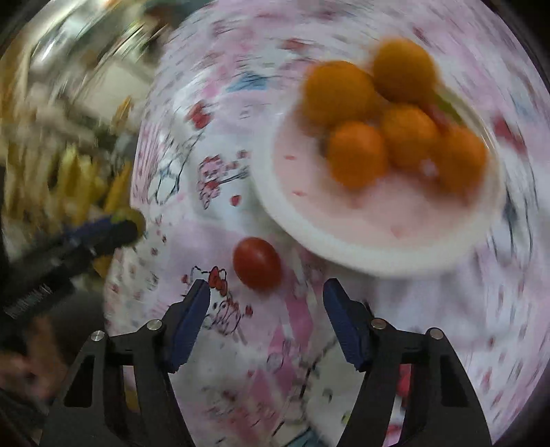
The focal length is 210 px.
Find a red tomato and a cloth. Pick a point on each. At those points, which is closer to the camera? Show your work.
Red tomato: pixel (256, 263), depth: about 13.7 cm
Cloth: pixel (230, 59), depth: about 23.2 cm
Comparison: 13.7 < 23.2
Closer: red tomato
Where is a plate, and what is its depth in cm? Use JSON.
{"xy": [394, 228], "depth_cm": 11.5}
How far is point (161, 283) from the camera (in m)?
0.187
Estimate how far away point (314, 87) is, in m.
0.130
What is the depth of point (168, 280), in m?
0.185
